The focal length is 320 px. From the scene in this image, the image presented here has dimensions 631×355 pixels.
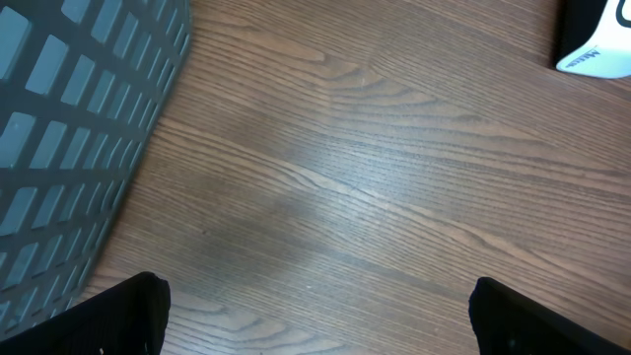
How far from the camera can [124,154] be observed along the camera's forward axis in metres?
0.257

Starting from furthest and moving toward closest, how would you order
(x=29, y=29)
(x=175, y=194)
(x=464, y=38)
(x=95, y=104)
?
(x=464, y=38), (x=175, y=194), (x=95, y=104), (x=29, y=29)

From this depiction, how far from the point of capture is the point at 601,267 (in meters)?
0.367

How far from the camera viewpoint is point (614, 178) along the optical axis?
371mm

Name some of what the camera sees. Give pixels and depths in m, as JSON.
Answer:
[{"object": "white scanner", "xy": [596, 44], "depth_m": 0.315}, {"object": "grey basket", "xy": [69, 129], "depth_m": 0.174}]

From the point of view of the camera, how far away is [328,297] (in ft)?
1.112

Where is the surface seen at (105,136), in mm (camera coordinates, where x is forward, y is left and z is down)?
(215, 143, -28)

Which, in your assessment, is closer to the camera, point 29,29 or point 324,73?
point 29,29

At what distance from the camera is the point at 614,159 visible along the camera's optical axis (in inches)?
14.60

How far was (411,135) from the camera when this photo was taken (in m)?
0.350

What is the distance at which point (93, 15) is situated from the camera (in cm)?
15.6

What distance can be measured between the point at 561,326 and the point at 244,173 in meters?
0.298

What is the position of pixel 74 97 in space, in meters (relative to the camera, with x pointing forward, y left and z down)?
(0.166, 0.127, -0.043)

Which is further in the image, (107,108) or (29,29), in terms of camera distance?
(107,108)

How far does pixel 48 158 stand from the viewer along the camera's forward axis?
0.548ft

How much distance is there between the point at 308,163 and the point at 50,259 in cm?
22.3

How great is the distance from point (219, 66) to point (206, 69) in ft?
0.044

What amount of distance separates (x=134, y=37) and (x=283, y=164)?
175 mm
